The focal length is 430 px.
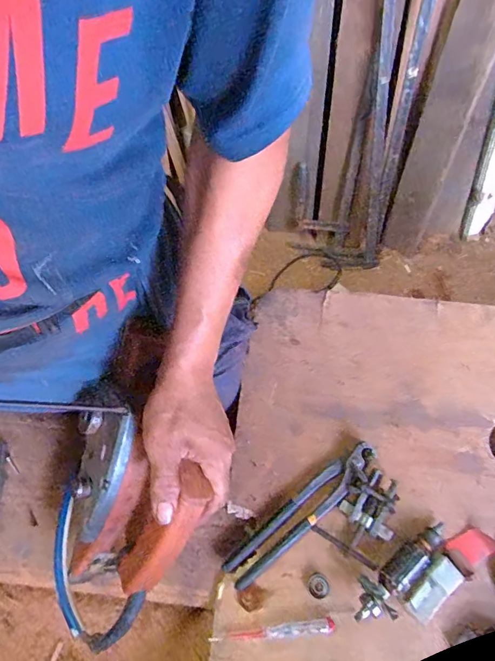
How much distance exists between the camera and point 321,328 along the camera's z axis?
0.601 m

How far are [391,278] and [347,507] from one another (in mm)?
1091

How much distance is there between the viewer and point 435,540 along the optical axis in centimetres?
48.4

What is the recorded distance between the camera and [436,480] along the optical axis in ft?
1.719

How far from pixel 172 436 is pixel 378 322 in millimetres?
362

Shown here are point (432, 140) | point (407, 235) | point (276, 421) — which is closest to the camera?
point (276, 421)

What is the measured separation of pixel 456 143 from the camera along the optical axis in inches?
46.70

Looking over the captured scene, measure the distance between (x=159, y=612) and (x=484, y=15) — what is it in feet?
4.368

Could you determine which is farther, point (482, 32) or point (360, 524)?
point (482, 32)

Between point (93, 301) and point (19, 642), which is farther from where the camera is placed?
point (19, 642)

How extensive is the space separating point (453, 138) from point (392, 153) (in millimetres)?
167

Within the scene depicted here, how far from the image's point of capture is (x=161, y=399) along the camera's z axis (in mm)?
381

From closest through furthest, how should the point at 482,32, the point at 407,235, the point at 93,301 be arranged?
the point at 93,301
the point at 482,32
the point at 407,235

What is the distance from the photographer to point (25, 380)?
0.406 m

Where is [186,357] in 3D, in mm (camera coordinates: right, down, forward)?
(-54, 24, 382)

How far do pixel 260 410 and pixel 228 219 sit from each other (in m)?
0.284

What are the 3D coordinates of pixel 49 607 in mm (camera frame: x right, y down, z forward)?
(-263, 368, 576)

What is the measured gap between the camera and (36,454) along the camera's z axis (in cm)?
55.0

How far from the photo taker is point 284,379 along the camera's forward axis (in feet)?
1.901

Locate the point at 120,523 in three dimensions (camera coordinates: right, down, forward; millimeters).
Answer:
(-125, 190, 426)

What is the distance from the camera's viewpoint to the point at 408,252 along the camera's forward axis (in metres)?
1.440

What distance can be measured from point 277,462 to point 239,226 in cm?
30.7

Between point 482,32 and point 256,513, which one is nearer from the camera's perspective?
point 256,513
